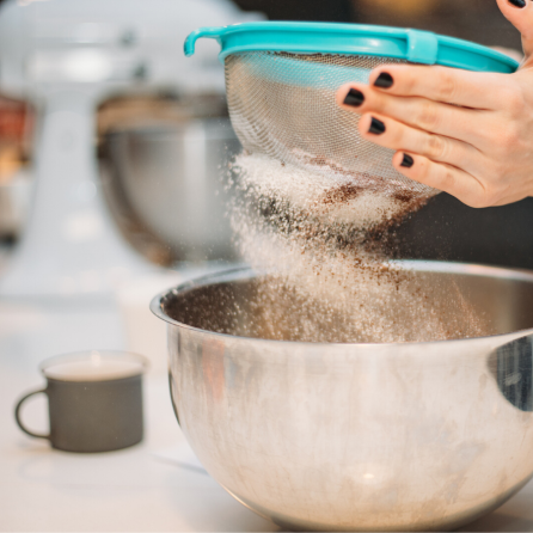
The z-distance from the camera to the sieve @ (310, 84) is 52.4 cm.
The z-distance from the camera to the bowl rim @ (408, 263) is 64.3 cm.
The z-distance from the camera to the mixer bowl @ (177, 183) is 115.7 cm.
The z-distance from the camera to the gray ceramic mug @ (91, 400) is 64.3 cm.
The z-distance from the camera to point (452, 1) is 70.7 cm.
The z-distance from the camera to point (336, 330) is 65.2 cm.
